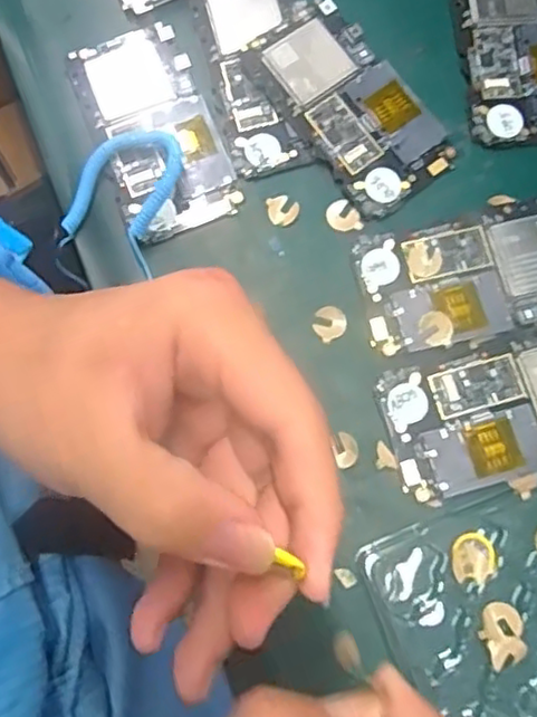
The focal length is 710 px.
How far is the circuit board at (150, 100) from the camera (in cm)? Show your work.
Opposite edges: (122, 34), (197, 227)
True size ≈ 11.8 cm
Size in pixels = sqrt((197 - 122)^2 + (227 - 34)^2) = 207 px
Distance = focal length * true size / size in pixels = 710 * 11.8 / 207 = 40.5 cm
